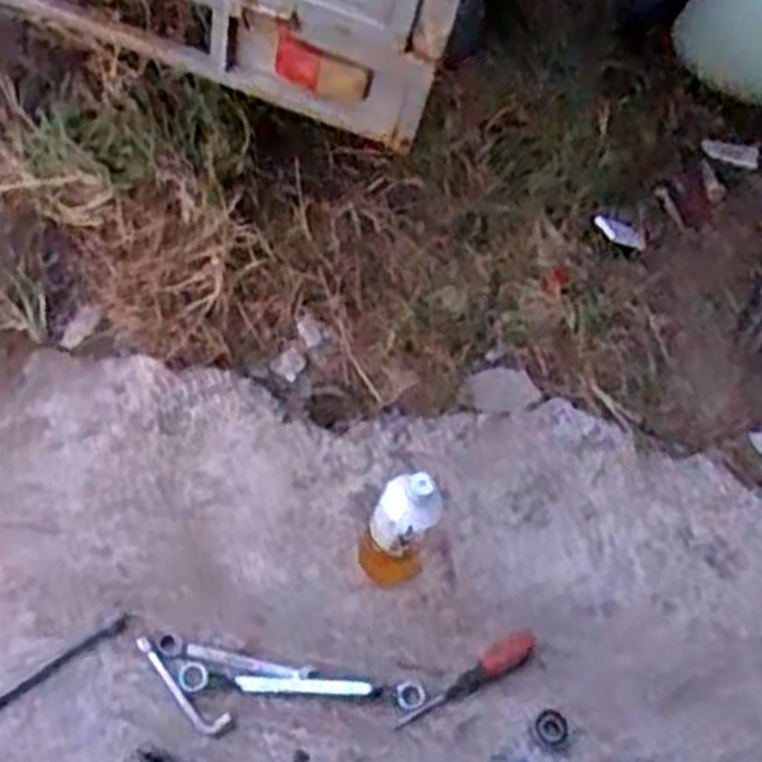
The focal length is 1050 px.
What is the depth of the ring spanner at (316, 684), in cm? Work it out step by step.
Endpoints: (177, 677), (426, 693)
True size ≈ 31.9 cm
Apparent size = √((426 - 177)² + (693 - 677)²) = 250 px
Depth = focal length · true size / apparent size = 1050 · 31.9 / 250 = 134.0 cm
